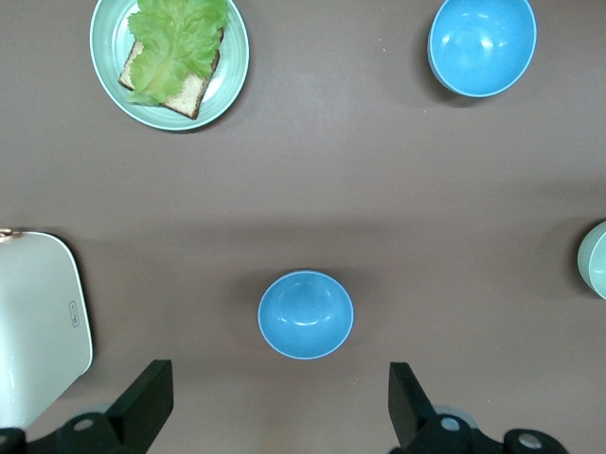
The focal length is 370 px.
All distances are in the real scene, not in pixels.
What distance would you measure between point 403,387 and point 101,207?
0.525 metres

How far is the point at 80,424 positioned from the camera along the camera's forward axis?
0.102m

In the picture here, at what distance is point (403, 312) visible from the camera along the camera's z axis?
0.577 m

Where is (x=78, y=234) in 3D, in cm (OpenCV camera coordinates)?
(-33.4, 0.4, 53.4)

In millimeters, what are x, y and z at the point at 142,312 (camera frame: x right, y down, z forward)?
(-252, 126, 563)

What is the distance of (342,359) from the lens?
0.591 m

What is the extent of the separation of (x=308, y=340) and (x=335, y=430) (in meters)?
0.194

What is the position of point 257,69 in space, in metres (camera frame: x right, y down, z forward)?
(-0.066, -0.219, 0.494)

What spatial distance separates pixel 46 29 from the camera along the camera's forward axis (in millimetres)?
476

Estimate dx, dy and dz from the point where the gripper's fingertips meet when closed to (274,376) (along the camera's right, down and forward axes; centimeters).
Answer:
(-4.1, 17.5, 42.9)

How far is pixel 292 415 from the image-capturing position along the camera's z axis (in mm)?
610

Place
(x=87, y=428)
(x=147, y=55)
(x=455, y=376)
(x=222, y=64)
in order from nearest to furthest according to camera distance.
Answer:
(x=87, y=428), (x=147, y=55), (x=222, y=64), (x=455, y=376)

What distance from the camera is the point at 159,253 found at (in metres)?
0.544

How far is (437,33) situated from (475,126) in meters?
0.136

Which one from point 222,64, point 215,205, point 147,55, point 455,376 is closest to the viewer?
point 147,55

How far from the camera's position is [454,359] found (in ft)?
1.958

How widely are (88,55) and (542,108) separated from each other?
62.9 cm

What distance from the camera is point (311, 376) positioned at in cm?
59.6

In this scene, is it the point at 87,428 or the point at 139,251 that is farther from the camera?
the point at 139,251

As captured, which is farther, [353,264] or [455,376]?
[455,376]

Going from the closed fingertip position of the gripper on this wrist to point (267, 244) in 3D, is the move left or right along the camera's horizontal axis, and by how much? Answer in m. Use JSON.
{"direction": "left", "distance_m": 0.047}

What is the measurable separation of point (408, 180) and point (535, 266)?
0.248 meters

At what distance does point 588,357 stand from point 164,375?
71.6cm

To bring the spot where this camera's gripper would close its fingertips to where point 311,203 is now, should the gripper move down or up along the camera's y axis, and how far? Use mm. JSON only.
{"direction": "up", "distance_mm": 102}

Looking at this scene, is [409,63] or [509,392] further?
[509,392]

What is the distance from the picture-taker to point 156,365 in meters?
0.142

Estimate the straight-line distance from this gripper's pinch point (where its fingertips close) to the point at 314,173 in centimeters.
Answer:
39.0
